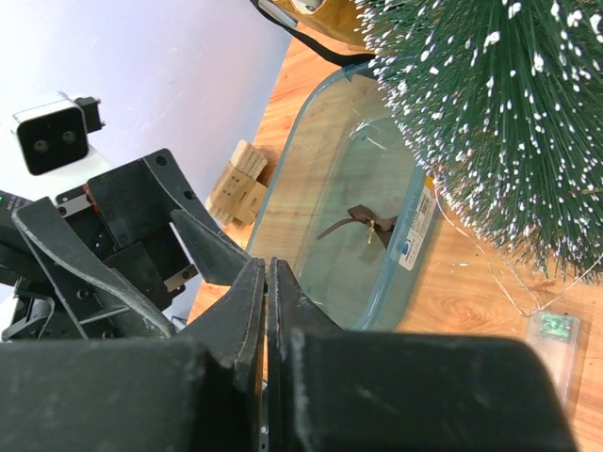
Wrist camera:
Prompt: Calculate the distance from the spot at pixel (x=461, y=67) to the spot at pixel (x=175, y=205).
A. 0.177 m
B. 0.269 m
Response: A. 0.177 m

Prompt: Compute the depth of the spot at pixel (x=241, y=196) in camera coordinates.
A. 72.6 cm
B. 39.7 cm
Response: A. 72.6 cm

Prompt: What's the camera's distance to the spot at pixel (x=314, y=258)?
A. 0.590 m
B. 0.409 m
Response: A. 0.590 m

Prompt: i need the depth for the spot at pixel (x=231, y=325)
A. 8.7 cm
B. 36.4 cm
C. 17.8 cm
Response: A. 8.7 cm

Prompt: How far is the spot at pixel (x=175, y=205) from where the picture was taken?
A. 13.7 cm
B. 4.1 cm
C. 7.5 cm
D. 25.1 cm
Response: D. 25.1 cm

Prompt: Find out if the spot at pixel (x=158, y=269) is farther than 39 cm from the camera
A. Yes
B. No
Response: B. No

